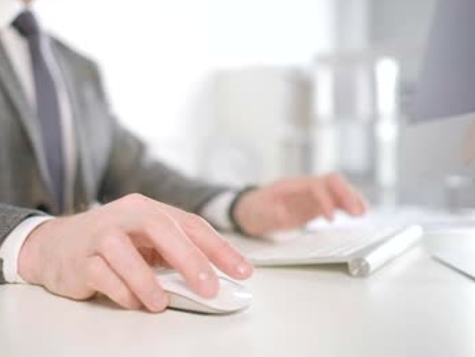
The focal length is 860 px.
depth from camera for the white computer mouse 70.6 cm
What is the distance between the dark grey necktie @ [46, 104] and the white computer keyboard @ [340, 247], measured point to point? 52.5 cm
